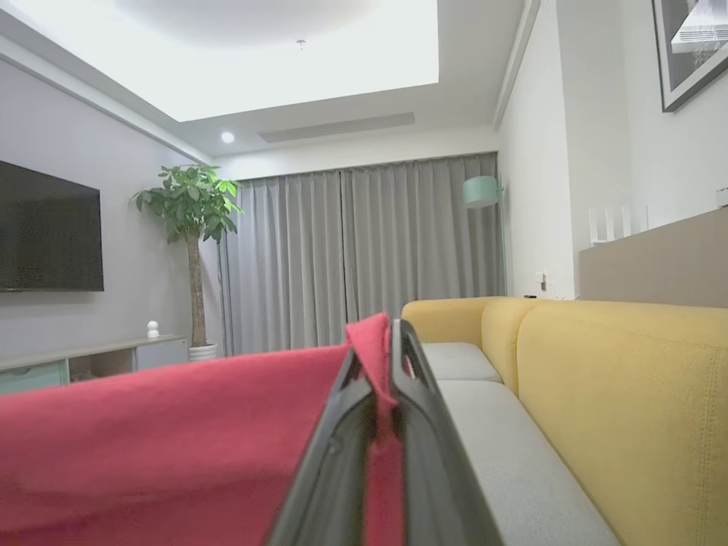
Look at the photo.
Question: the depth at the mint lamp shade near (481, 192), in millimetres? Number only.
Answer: 3075

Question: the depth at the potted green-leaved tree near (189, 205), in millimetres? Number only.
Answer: 3230

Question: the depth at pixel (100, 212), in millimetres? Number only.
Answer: 2694

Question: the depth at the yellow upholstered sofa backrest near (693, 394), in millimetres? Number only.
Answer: 438

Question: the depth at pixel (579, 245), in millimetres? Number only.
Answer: 1646

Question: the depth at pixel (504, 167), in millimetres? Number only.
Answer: 3310

